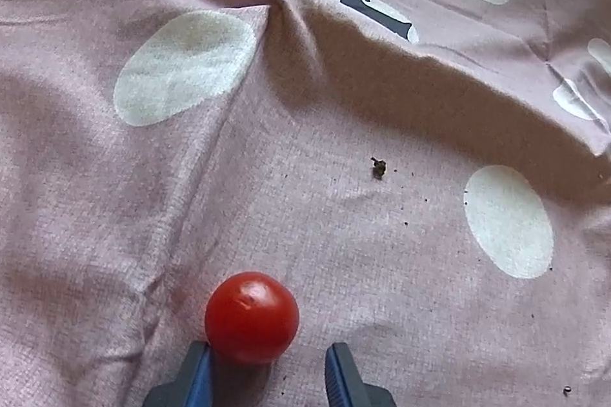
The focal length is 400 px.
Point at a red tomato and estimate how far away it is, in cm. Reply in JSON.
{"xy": [251, 317], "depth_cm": 10.8}
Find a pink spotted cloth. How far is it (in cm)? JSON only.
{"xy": [151, 93], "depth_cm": 14.8}
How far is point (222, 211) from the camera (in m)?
0.14
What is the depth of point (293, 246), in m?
0.15
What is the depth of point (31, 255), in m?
0.12
